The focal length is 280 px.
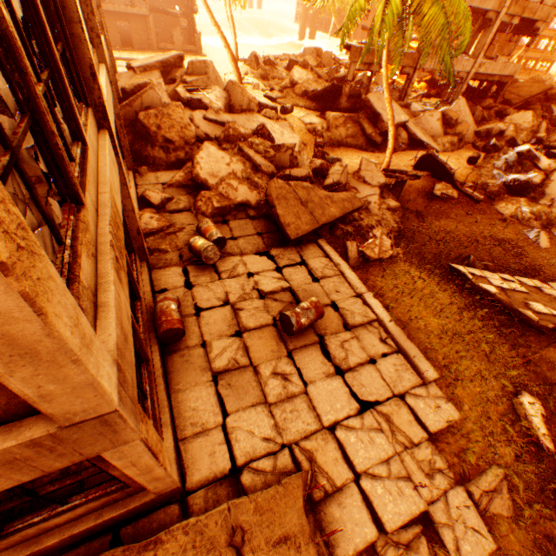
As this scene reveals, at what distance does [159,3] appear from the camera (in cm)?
3350

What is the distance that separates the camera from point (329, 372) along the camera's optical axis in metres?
5.91

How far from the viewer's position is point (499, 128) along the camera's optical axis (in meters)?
18.6

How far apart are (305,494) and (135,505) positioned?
2429 millimetres

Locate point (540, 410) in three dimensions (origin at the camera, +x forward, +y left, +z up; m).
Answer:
(6.38, -6.03, -3.04)

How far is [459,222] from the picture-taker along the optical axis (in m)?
12.1

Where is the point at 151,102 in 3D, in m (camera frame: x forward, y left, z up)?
(10.34, 4.70, 6.51)

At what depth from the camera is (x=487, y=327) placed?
7.92 metres

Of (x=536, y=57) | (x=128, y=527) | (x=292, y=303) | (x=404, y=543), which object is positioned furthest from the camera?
(x=536, y=57)

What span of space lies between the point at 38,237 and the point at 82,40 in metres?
3.18

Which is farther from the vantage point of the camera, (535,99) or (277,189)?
(535,99)

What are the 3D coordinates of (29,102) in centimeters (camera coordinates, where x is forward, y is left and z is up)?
(197, 176, 124)

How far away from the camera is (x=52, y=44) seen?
2777mm

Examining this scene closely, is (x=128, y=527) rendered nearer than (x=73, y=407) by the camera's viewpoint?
No

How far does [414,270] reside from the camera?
909cm

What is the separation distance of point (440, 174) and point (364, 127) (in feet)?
18.0

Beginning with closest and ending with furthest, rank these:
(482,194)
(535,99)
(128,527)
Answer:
1. (128,527)
2. (482,194)
3. (535,99)

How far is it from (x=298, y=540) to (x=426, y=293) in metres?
6.84

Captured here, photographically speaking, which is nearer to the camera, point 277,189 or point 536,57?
point 277,189

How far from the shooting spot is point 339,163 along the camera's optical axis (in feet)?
36.7

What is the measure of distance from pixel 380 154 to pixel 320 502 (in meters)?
16.7

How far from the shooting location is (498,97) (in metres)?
21.9

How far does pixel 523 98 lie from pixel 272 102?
20.8 m
